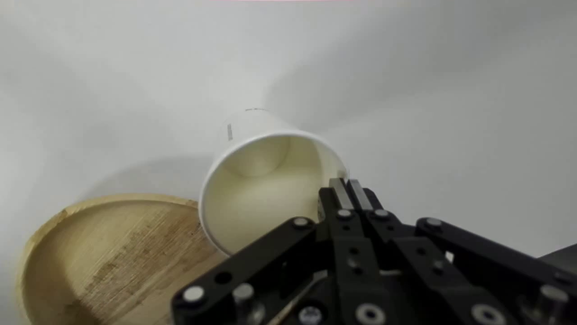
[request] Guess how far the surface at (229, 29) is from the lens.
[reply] The surface at (229, 29) sits about 8.7 inches away.
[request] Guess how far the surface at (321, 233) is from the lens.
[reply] The surface at (321, 233) sits about 4.7 inches away.
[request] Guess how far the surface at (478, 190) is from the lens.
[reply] The surface at (478, 190) sits about 12.5 inches away.
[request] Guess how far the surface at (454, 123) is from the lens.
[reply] The surface at (454, 123) sits about 11.0 inches away.
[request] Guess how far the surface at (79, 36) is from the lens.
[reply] The surface at (79, 36) sits about 8.3 inches away.
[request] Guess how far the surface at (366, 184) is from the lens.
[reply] The surface at (366, 184) sits about 11.7 inches away.
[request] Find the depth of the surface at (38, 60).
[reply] 8.5 inches or so.
